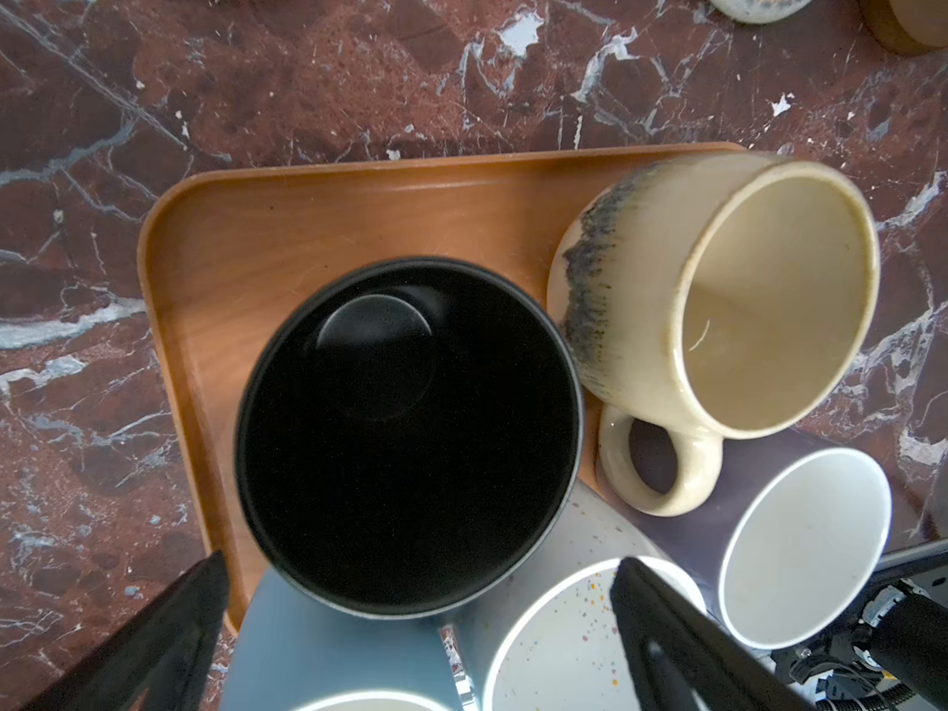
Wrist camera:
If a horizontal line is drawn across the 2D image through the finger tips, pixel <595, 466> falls above it.
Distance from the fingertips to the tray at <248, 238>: 5.7 in.
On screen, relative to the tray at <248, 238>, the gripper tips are lower.
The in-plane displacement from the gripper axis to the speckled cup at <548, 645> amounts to 2.5 in right and 4.6 in down.
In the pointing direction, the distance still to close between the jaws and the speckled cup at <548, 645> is 2.0 in.
